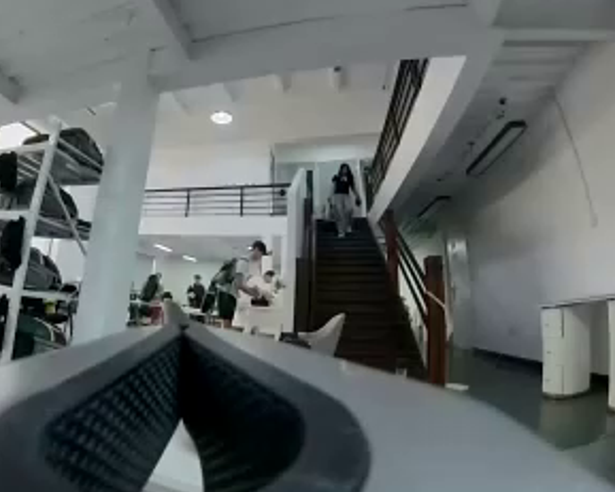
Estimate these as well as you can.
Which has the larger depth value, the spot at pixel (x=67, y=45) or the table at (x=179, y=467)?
The spot at pixel (x=67, y=45)
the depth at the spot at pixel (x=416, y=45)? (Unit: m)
About 1.86 m
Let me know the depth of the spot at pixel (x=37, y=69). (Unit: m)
About 1.77 m
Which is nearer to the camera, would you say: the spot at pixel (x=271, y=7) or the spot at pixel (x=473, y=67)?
The spot at pixel (x=271, y=7)
